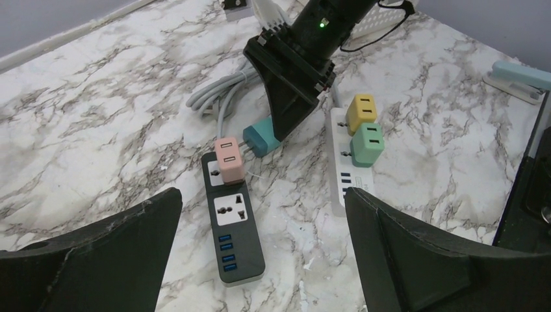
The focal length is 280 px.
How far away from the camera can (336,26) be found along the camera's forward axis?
287mm

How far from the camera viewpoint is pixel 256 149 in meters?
0.384

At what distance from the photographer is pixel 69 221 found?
1.070 ft

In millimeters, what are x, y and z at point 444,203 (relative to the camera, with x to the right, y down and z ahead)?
(234, 62, 392)

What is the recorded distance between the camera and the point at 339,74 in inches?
19.82

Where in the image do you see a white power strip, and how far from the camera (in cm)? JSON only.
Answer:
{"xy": [347, 172], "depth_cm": 36.5}

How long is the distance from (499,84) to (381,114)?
10.31 inches

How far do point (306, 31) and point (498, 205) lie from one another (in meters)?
0.365

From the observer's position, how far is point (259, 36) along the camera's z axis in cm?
30.3

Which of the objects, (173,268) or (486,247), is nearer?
(486,247)

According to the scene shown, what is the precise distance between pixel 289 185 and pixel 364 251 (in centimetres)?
26.0

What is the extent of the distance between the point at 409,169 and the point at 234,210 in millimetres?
264

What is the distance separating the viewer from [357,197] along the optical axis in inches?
5.13

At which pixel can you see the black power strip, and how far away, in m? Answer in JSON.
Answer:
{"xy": [232, 224], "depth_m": 0.314}

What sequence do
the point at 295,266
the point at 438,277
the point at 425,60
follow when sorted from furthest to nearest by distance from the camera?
the point at 425,60, the point at 295,266, the point at 438,277

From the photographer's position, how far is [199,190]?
363mm

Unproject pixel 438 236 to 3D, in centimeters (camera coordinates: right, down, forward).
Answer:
(4.7, 2.3, 8.2)

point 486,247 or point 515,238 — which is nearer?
point 486,247

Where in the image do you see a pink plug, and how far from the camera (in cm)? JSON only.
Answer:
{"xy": [230, 160], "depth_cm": 30.3}

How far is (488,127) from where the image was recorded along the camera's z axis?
47.6 cm
